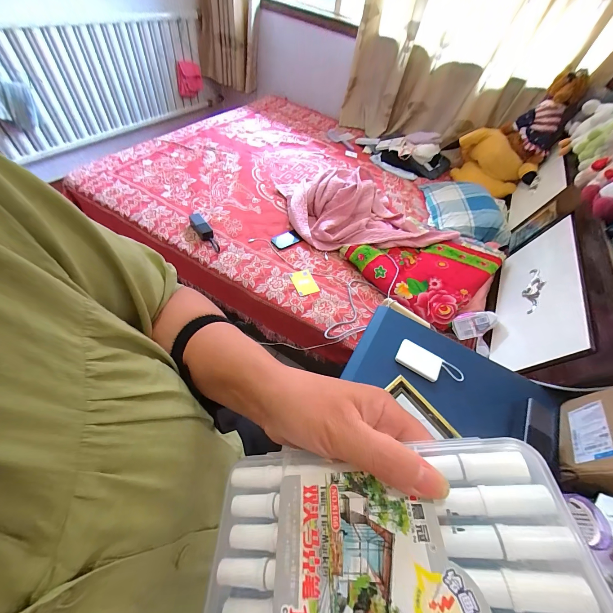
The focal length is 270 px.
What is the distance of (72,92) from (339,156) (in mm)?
2021

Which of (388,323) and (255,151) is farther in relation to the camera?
(255,151)

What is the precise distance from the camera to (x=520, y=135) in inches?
78.49

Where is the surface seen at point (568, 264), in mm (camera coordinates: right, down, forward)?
(1165, -187, 1181)

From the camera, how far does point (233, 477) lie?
6.58 inches

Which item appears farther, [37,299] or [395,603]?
[37,299]

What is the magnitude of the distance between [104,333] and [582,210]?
168.2 centimetres

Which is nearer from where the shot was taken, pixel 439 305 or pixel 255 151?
pixel 439 305

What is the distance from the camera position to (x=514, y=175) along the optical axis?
6.948 ft

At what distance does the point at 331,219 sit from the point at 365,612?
1.444 meters

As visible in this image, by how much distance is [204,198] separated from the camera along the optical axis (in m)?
1.517

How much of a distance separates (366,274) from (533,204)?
144.3 centimetres

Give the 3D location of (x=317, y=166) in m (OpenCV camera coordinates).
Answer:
(0.081, -1.036, 1.961)

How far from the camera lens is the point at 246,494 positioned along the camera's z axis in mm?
160

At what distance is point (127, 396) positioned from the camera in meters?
0.161

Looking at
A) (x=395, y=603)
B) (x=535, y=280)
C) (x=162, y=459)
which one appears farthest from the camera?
(x=535, y=280)

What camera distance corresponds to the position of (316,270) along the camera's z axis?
128.2 cm

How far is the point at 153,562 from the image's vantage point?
0.161 metres

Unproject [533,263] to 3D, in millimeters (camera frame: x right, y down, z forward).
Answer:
(1105, -209, 1295)

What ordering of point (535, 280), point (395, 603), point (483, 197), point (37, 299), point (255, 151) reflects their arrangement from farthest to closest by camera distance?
1. point (255, 151)
2. point (483, 197)
3. point (535, 280)
4. point (37, 299)
5. point (395, 603)

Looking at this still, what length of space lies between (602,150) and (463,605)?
192.9cm

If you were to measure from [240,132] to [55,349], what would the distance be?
2.627 metres

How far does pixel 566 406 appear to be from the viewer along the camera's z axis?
2.194ft
